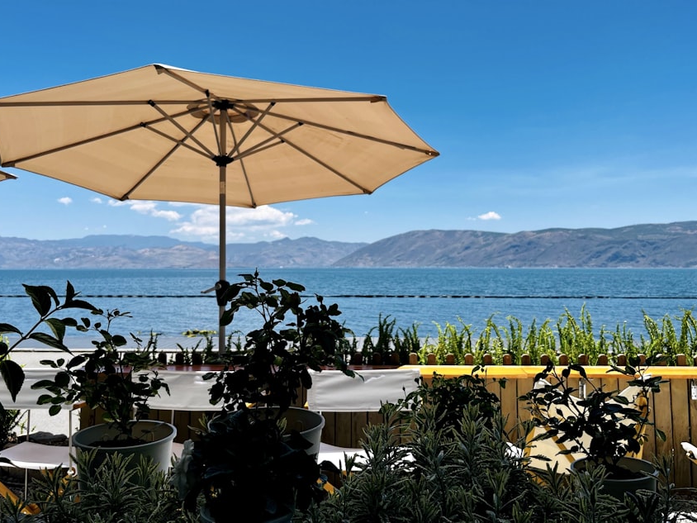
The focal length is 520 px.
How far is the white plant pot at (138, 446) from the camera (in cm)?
182.3
